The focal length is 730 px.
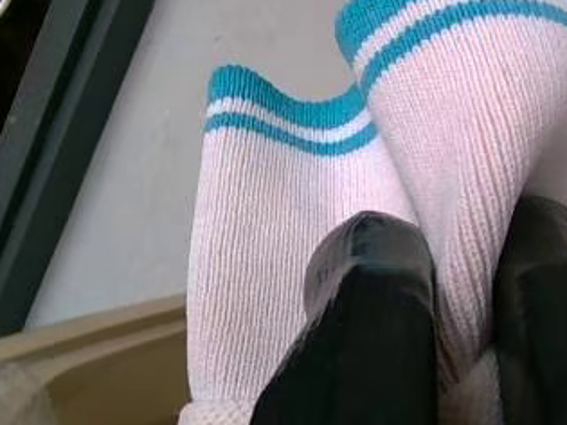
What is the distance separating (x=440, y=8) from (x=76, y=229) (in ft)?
2.794

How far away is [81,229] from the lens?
35.41 inches

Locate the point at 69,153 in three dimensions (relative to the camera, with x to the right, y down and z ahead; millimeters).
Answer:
(-234, -66, 864)

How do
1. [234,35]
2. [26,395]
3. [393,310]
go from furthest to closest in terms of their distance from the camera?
1. [234,35]
2. [26,395]
3. [393,310]

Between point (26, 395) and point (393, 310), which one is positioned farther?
point (26, 395)

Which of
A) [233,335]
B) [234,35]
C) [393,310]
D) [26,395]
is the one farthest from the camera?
[234,35]

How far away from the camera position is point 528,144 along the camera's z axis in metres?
0.080

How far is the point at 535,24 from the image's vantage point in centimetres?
8.7

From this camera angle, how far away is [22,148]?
86.2 centimetres

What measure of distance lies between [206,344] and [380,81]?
0.045m

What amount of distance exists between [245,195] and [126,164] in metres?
0.784

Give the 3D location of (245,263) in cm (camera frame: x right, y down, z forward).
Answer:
(-0.5, 0.8, 11.3)

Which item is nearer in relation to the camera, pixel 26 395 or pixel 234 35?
pixel 26 395

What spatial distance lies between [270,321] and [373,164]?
1.10 inches

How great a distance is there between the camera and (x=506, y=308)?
70 mm

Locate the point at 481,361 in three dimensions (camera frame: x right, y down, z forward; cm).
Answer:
(2.0, 1.5, 7.2)

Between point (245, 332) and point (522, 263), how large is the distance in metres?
0.050

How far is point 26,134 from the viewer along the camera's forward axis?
2.819 ft

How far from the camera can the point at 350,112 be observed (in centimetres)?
11.3

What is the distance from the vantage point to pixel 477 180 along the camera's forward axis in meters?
0.078

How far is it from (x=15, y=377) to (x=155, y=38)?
0.579 m

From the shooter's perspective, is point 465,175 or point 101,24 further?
point 101,24

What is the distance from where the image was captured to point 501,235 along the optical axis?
7.5 cm
